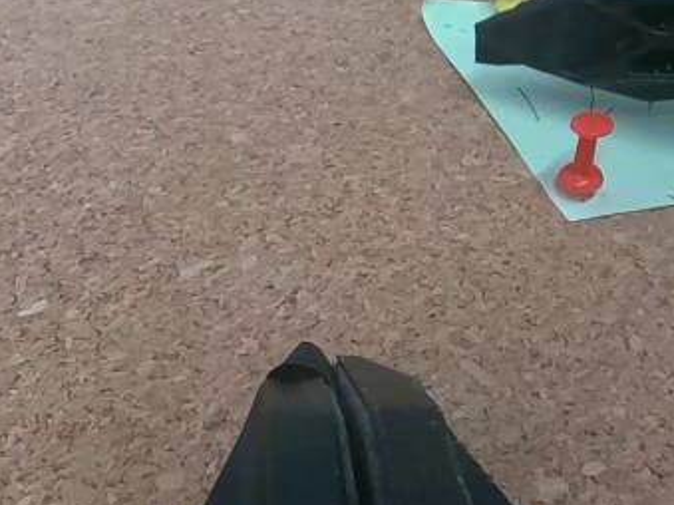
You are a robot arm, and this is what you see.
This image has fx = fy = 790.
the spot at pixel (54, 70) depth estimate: 16.2 cm
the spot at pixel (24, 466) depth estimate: 9.6 cm
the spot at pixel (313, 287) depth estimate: 12.2 cm
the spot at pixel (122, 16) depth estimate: 18.0 cm
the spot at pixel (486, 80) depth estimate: 16.8 cm
